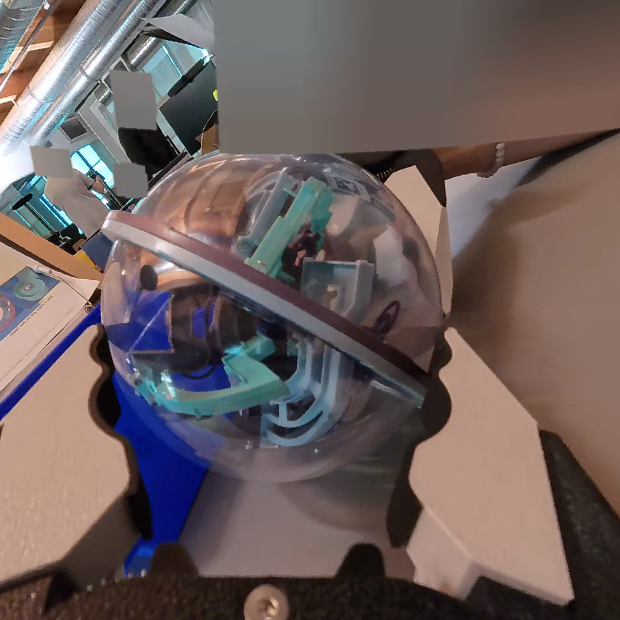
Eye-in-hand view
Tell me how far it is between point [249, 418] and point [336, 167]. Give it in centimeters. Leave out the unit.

9.9

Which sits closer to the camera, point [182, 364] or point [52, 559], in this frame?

point [52, 559]

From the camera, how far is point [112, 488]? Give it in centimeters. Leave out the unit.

6.2

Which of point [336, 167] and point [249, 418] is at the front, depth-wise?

point [249, 418]

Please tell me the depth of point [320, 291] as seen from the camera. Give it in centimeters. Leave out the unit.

12.4

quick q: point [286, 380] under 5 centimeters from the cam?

no

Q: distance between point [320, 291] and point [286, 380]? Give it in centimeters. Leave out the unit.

3.1

